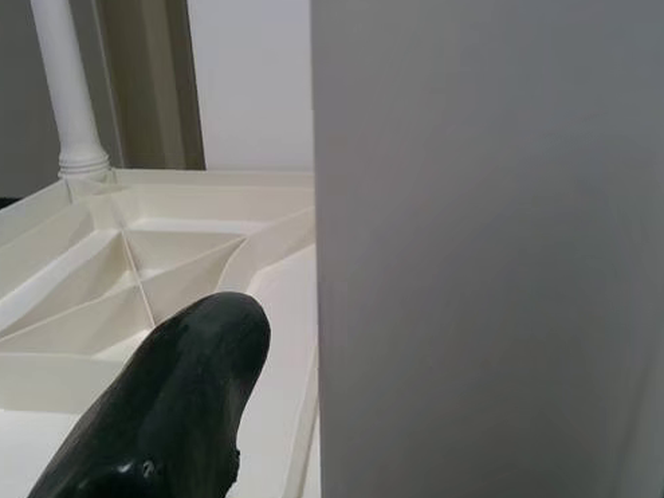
Estimate how far from the lens the spot at 220,160 is. Report lengths in centimetres.
Depth: 52.4 centimetres.
Estimate how far from the lens the spot at 65,121 is. Report lengths in centimetres.
Depth: 51.5 centimetres.
Estimate how far from the lens the spot at 215,353 is. Report lengths in centimetres.
Depth: 7.7 centimetres.
